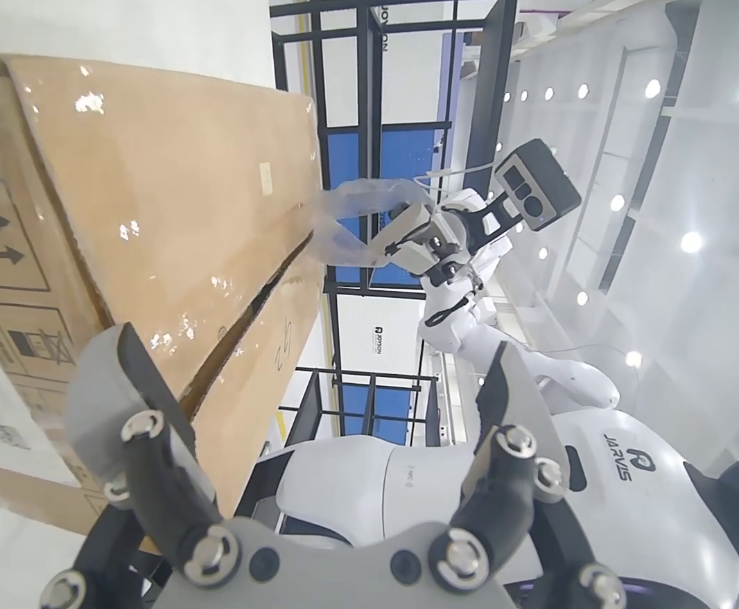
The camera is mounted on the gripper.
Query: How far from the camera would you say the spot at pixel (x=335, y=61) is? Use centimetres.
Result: 255.3
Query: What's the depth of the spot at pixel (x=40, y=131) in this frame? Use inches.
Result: 2.8
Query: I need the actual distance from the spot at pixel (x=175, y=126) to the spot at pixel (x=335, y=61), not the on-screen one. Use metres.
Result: 3.000
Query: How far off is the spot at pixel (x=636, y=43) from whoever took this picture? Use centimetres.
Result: 398.3
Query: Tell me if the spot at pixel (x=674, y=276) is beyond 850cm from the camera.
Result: no
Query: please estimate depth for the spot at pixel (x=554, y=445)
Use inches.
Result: 3.3
